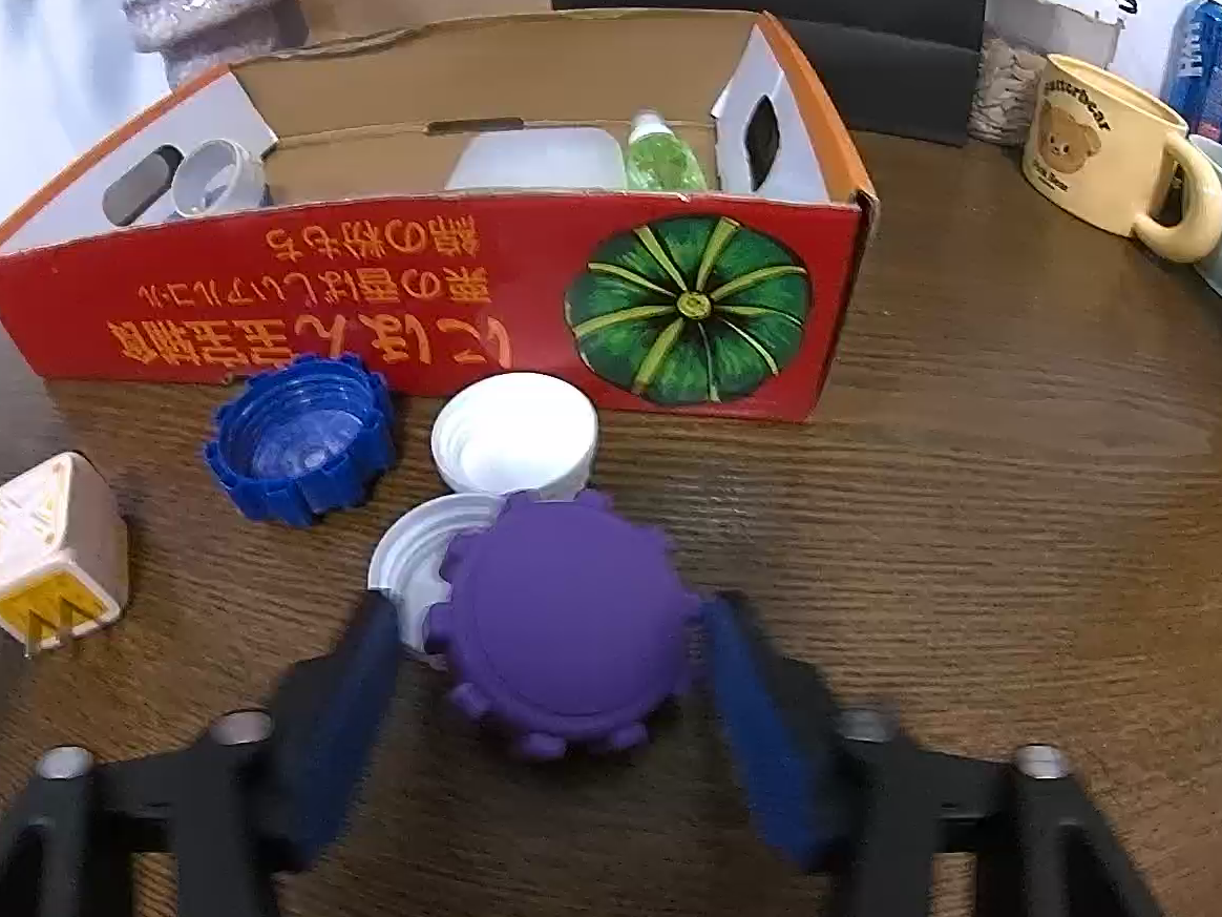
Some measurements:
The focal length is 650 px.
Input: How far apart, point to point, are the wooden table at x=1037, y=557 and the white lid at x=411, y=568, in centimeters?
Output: ~15.8 centimeters
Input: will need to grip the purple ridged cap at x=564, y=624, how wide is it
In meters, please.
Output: ~0.049 meters
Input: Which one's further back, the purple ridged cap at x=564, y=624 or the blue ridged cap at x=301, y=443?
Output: the blue ridged cap
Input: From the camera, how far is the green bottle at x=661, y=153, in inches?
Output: ~9.1 inches
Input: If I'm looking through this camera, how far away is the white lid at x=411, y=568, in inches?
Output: ~5.4 inches
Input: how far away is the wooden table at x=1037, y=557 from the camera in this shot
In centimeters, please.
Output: ~13.2 centimeters
